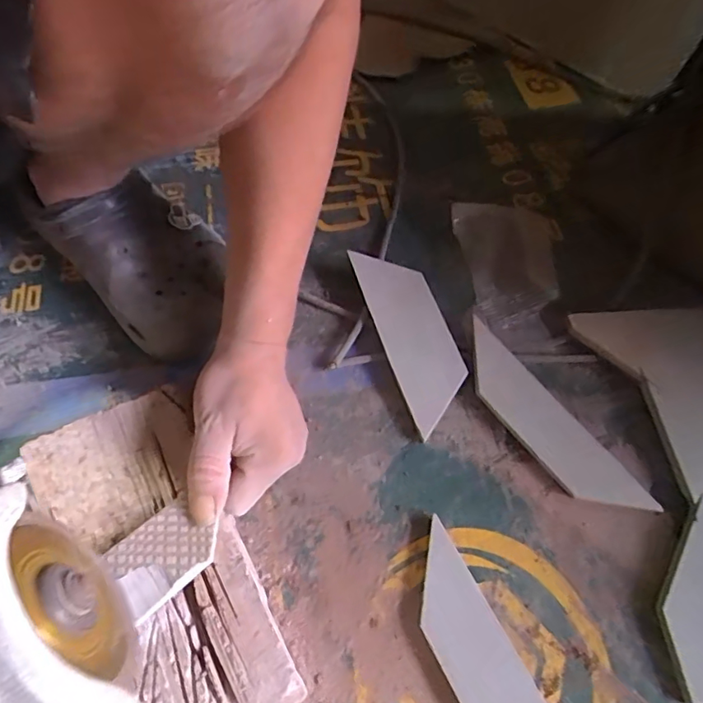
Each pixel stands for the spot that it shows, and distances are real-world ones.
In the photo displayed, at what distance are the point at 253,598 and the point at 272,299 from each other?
0.185 m

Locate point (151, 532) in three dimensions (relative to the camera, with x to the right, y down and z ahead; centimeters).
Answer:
(-12.0, 10.9, 31.2)

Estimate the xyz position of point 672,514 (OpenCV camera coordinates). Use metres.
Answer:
(0.232, 0.118, 0.375)

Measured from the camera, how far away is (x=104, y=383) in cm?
42.2

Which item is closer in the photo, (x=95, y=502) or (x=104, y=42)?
(x=104, y=42)

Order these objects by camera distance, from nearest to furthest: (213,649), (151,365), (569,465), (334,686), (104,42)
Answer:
(104,42) < (213,649) < (334,686) < (569,465) < (151,365)

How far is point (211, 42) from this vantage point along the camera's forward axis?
0.162 metres

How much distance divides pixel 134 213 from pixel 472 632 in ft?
1.309

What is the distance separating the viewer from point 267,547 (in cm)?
36.5

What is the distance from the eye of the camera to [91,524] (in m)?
0.323

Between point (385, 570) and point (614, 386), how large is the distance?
239 millimetres

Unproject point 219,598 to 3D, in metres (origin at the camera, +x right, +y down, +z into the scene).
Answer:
(-0.078, 0.145, 0.305)

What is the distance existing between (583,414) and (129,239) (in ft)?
1.283

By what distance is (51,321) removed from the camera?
453 mm

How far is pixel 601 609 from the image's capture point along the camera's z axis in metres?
0.349

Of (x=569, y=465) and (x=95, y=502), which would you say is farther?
(x=569, y=465)

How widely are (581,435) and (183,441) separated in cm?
29.6

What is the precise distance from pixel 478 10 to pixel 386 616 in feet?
2.333

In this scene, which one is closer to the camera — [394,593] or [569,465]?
[394,593]

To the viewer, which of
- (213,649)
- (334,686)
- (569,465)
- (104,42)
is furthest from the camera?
(569,465)

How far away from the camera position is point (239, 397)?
326 millimetres

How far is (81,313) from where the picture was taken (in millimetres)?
456

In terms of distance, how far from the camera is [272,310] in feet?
1.148
